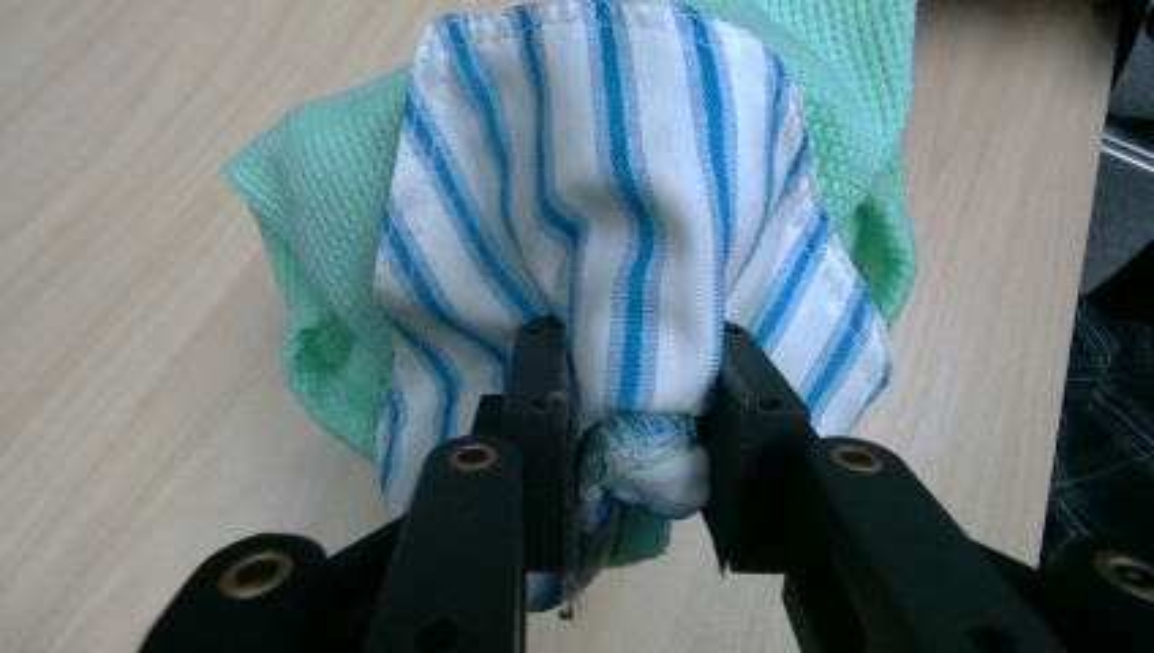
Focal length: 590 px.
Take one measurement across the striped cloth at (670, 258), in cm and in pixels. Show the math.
Real span: about 8.0 cm
Edge pixels: (379, 258), (845, 258)
Apparent span = 845 - 379 = 466 px
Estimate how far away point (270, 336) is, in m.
0.20
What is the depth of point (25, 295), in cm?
20.0
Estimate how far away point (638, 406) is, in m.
0.09
